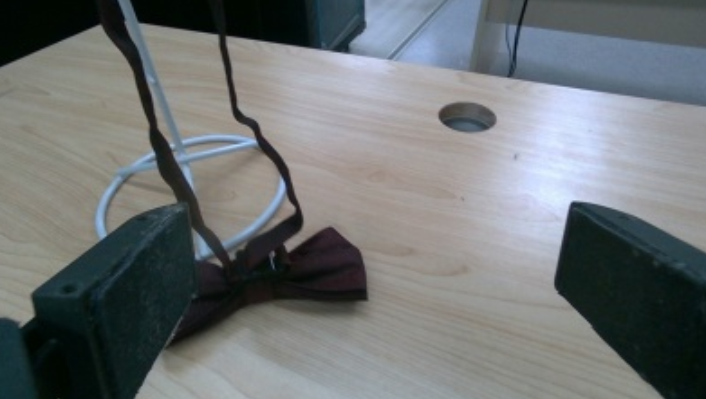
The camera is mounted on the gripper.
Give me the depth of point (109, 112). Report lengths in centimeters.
37.2cm or so.
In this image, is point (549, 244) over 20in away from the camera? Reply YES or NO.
NO.
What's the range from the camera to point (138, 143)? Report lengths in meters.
It's 0.330m away.
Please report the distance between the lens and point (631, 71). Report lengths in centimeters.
176.1cm or so.
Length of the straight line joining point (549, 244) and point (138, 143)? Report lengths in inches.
Best guess: 12.8in.
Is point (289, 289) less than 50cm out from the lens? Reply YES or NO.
YES.
